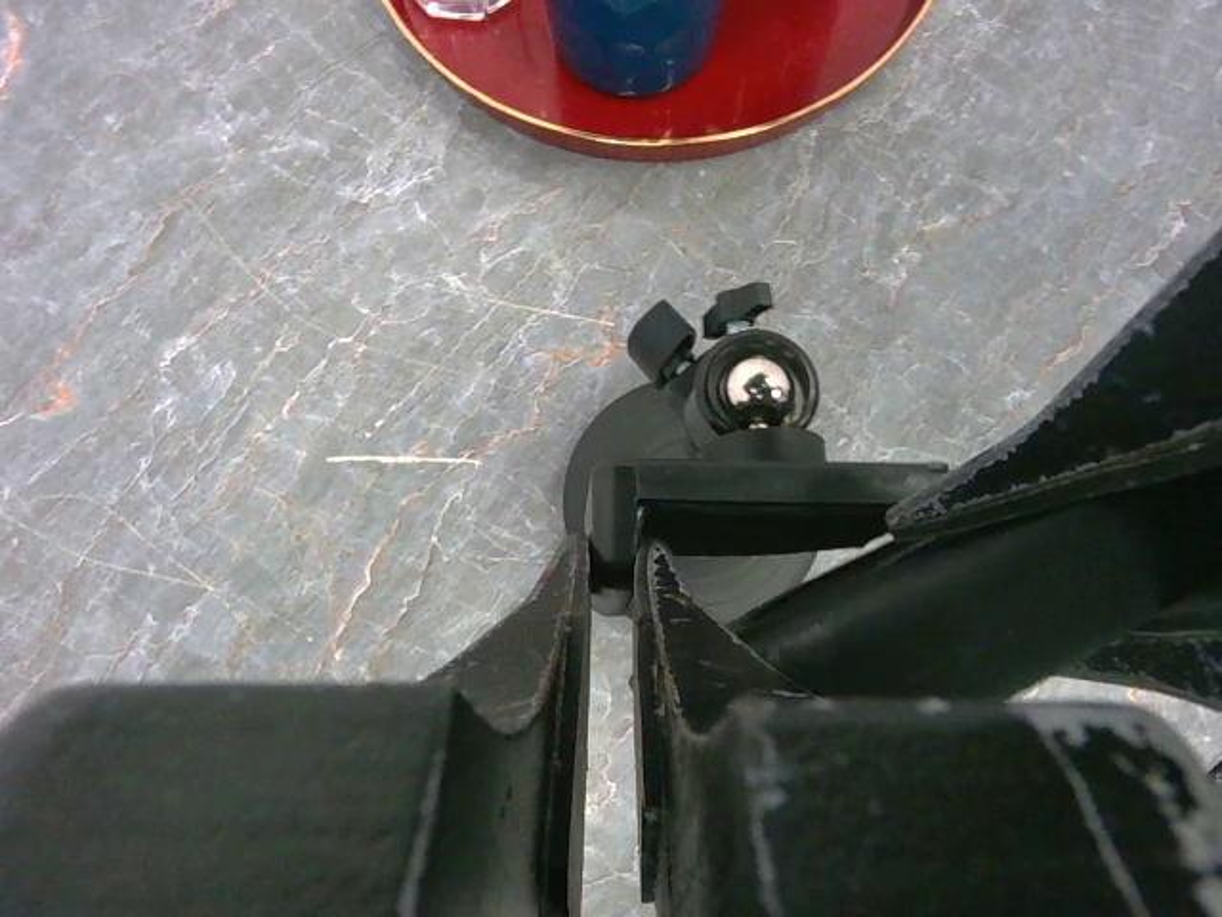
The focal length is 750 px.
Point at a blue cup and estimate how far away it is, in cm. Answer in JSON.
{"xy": [625, 46], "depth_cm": 33.5}
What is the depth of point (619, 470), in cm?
16.5
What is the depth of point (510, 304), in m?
0.352
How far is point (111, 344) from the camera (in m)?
0.351
